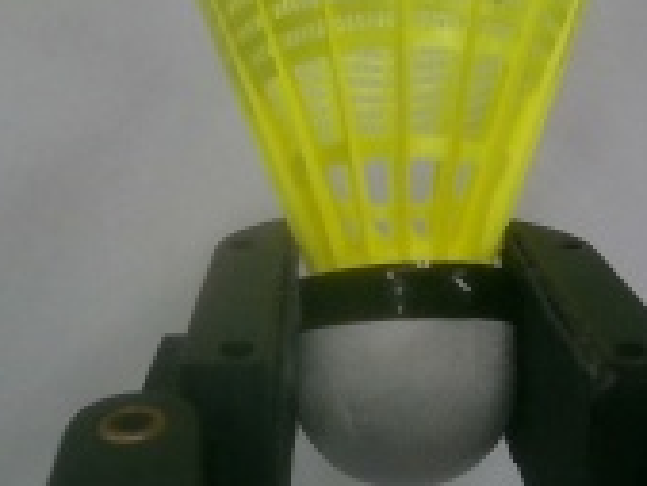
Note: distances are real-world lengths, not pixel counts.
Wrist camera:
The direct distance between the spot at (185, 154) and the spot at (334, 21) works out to 120 mm.
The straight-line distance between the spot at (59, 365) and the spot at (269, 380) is 112 mm.
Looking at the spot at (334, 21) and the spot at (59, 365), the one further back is the spot at (59, 365).
